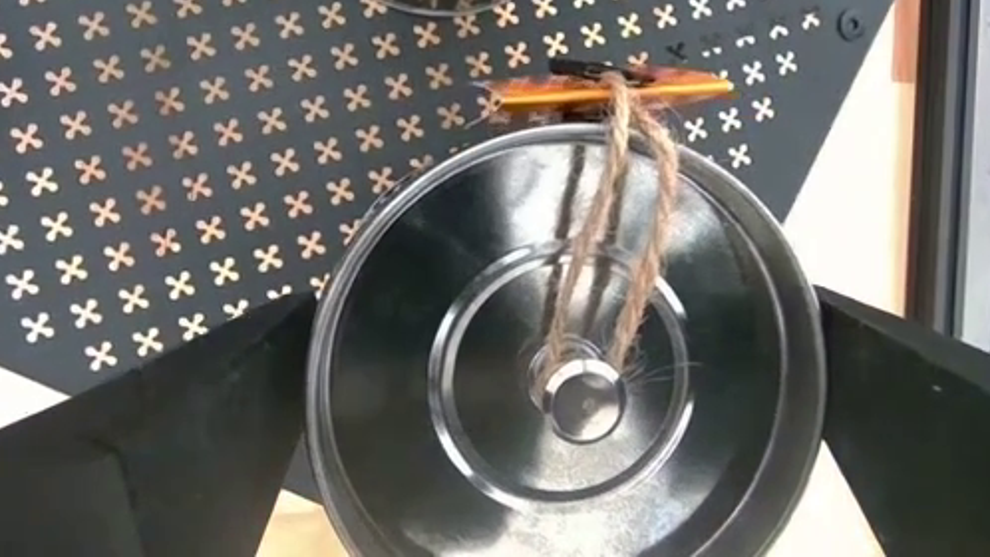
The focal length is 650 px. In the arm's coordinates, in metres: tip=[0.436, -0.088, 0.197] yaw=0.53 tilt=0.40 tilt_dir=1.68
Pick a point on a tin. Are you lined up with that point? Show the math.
Tin: at (645, 458)
Spot straight below the gripper: (561, 313)
Offset right in the picture ≈ 0.011 m
Offset up in the picture ≈ -0.021 m
Picture right, in the arm's axes = (cos(yaw), sin(yaw)) = (cos(0.53), sin(0.53)) = (0.863, 0.506)
Picture up, in the arm's axes = (-sin(yaw), cos(yaw)) = (-0.506, 0.863)
Move = offset right × picture right + offset up × picture up = 0.011 × (0.863, 0.506) + (-0.021) × (-0.506, 0.863) = (0.020, -0.013) m
Goal = tip + move = (0.436, -0.088) + (0.020, -0.013) = (0.456, -0.101) m
Length of the move = √(0.020² + (-0.013)²) = 0.024 m
Lined up (within 0.02 m)? 0.024 ≥ 0.02, so no
